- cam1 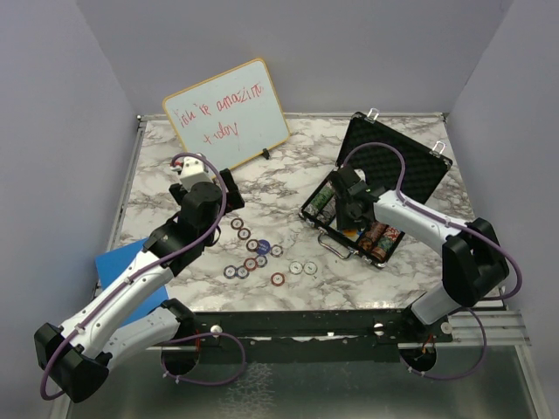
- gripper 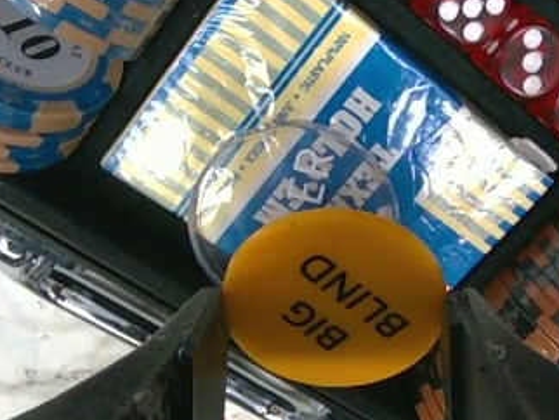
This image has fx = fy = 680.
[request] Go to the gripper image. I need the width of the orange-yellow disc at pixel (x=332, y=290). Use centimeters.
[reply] 4.5
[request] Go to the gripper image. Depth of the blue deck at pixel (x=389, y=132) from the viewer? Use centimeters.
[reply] 16.2
